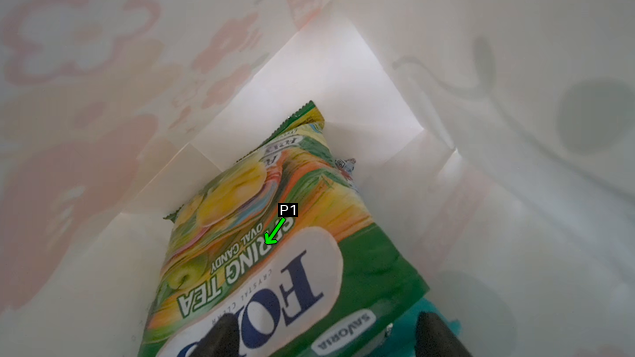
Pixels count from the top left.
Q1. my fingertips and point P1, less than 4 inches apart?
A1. yes

